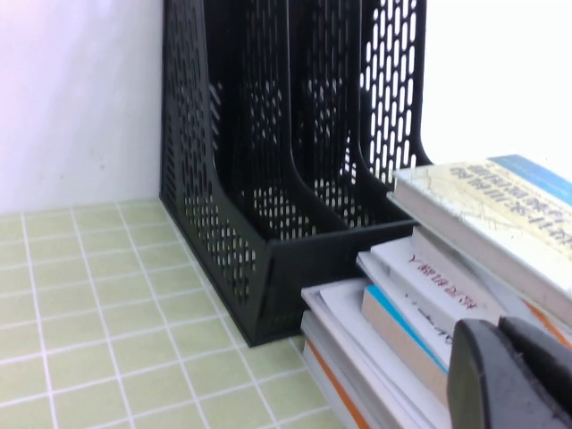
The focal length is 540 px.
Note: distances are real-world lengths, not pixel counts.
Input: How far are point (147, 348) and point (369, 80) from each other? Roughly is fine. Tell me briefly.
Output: Between point (147, 348) and point (369, 80), the distance is 36 cm.
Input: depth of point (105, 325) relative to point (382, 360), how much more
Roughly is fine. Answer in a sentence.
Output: How much farther point (105, 325) is than point (382, 360) from the camera: 8 cm.
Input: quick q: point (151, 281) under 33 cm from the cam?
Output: No.
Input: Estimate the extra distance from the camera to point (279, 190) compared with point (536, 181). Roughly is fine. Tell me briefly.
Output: The extra depth of point (279, 190) over point (536, 181) is 16 cm.
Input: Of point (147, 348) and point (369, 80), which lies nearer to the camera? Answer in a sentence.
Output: Point (147, 348) and point (369, 80) differ in depth, and the closer of them is point (147, 348).
